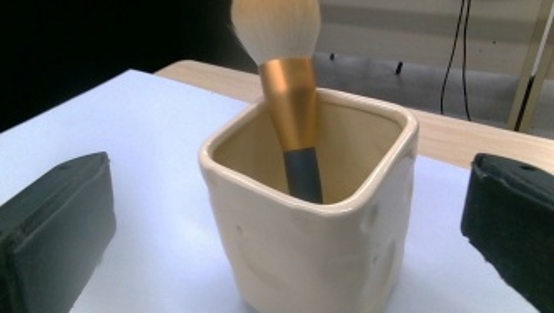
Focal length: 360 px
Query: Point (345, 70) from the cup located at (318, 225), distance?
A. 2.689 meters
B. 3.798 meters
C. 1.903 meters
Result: C.
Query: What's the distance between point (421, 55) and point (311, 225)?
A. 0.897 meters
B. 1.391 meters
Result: B.
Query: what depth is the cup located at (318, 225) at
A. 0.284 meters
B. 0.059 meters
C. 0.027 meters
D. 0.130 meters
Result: D.
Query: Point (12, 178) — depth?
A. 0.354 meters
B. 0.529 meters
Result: A.
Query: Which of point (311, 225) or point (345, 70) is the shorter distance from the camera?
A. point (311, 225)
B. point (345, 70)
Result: A.
